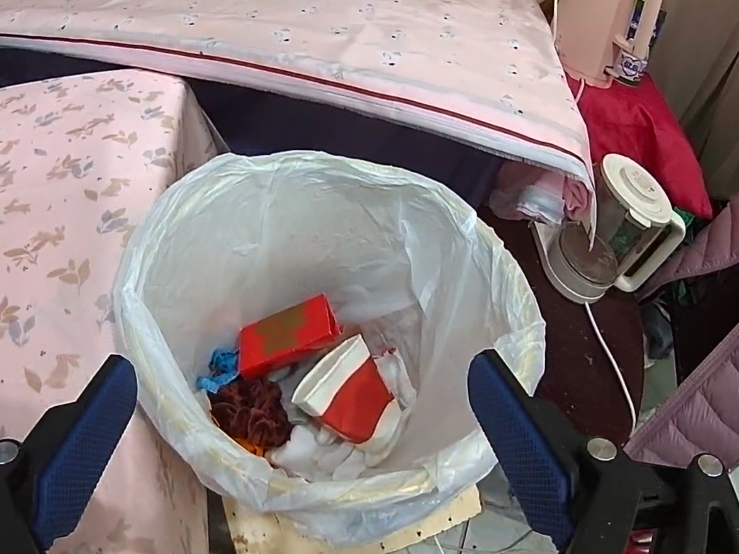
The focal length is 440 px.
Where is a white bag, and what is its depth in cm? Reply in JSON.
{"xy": [244, 239], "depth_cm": 34.9}
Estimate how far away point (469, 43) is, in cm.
51.2
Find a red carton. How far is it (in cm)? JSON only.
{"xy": [307, 329], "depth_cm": 38.0}
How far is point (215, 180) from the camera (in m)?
0.30
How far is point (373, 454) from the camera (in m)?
0.35
